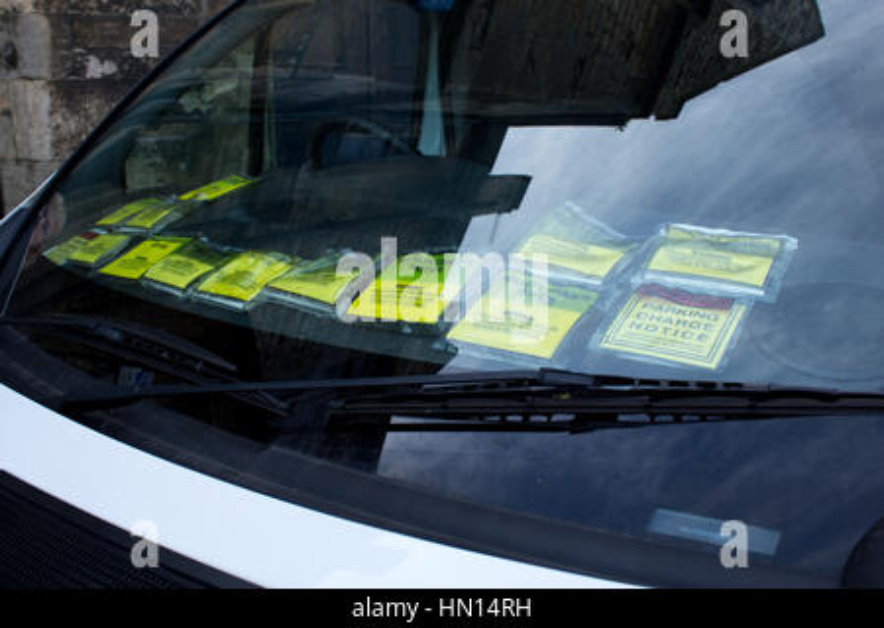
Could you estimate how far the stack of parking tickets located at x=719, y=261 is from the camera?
4.3 ft.
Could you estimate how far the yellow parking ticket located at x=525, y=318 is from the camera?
4.3 ft.
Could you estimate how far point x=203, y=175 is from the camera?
5.4 ft.
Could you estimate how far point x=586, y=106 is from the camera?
4.9 ft.
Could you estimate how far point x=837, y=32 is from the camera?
4.5 ft.
